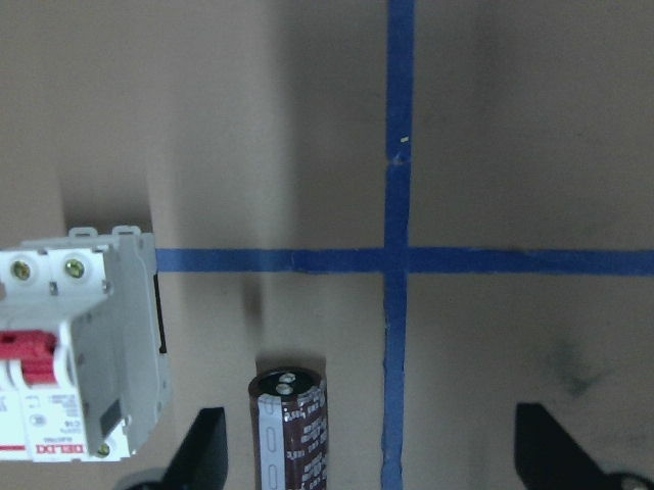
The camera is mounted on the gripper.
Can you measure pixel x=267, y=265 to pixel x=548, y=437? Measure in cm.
About 12.0 centimeters apart.
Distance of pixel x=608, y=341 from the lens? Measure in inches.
Around 7.9 inches.
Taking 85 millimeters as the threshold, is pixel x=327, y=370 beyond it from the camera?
Yes
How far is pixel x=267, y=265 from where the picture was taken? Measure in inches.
I'd say 7.8 inches.
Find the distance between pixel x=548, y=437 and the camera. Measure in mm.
Somewhere near 123 millimeters.
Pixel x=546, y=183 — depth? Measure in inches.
About 7.4 inches.
